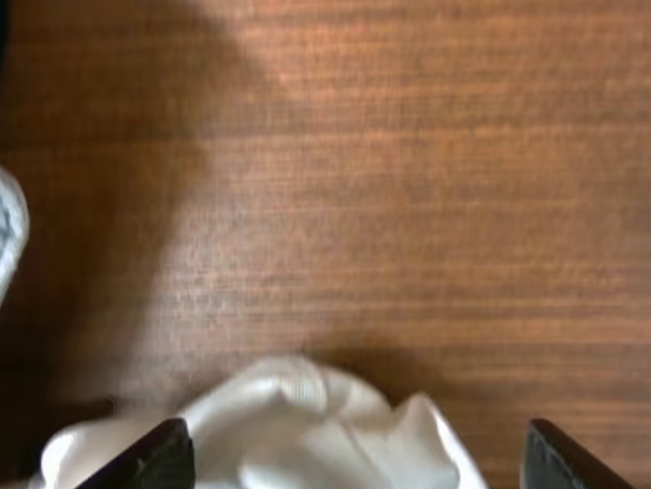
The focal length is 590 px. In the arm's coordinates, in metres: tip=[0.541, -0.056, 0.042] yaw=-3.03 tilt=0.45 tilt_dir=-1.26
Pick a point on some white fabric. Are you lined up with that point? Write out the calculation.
White fabric: pixel (338, 477)
Going straight down, the gripper lands at: (376, 376)
Error right in the picture ~ -0.007 m
Error up in the picture ~ -0.021 m
Picture right, in the arm's axes = (cos(yaw), sin(yaw)) = (cos(-3.03), sin(-3.03)) = (-0.994, -0.111)
Picture up, in the arm's axes = (-sin(yaw), cos(yaw)) = (0.111, -0.994)
Move = error right * picture right + error up * picture up = -0.007 * (-0.994, -0.111) + (-0.021) * (0.111, -0.994) = (0.005, 0.022) m
New position = tip + move = (0.541, -0.056) + (0.005, 0.022) = (0.546, -0.034) m
Length of the move = sqrt(0.005**2 + 0.022**2) = 0.023 m
Lined up (within 0.02 m)? 0.023 >= 0.02, so no
